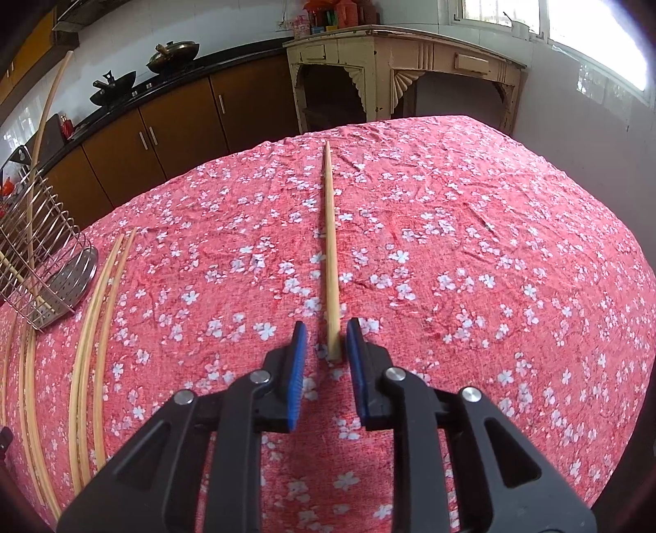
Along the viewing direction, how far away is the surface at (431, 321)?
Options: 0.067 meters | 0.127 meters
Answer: 0.127 meters
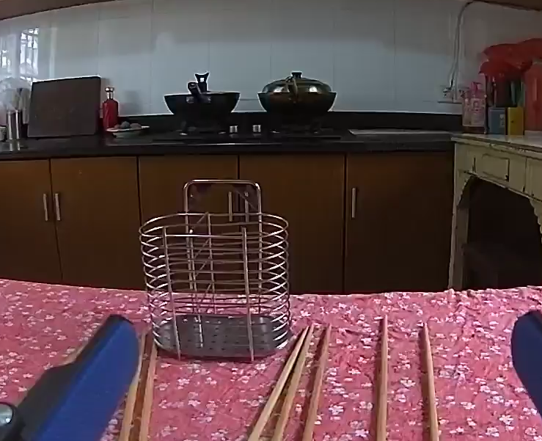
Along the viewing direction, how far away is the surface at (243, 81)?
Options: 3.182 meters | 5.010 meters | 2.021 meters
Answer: 2.021 meters
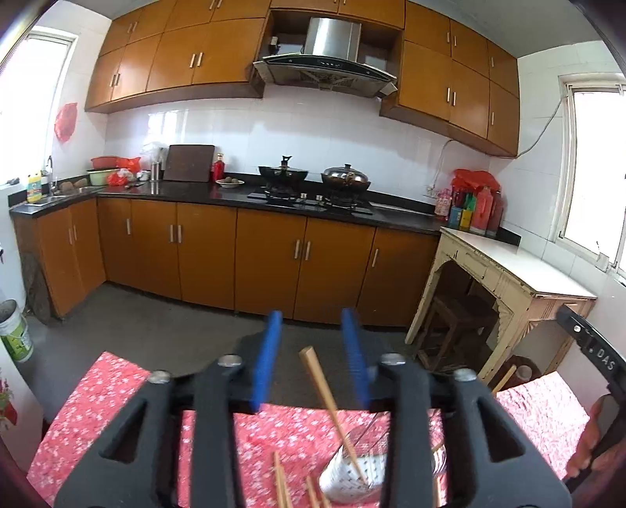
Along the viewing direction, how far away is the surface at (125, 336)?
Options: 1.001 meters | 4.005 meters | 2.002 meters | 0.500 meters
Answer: 1.001 meters
